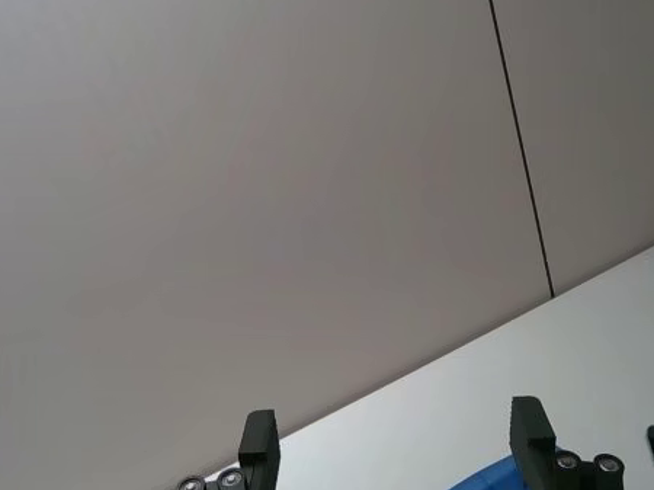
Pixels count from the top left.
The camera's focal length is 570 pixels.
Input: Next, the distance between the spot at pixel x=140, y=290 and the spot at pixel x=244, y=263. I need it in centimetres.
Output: about 9.5 cm
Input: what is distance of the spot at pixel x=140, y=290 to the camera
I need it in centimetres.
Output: about 52.0 cm
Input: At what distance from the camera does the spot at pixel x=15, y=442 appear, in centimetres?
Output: about 51.0 cm
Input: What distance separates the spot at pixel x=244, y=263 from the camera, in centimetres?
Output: about 54.8 cm
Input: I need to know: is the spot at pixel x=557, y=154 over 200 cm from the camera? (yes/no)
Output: no
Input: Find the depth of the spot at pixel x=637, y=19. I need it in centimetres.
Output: about 64.5 cm
